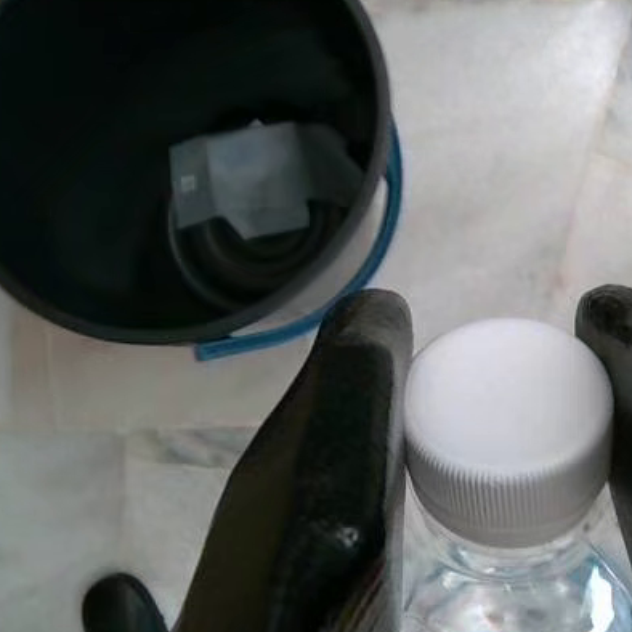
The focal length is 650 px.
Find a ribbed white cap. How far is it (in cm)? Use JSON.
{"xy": [506, 397], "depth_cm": 8.2}
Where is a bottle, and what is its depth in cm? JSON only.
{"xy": [502, 507], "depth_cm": 7.7}
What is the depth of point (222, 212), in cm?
67.6
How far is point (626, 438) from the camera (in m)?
0.08
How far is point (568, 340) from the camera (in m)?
0.09
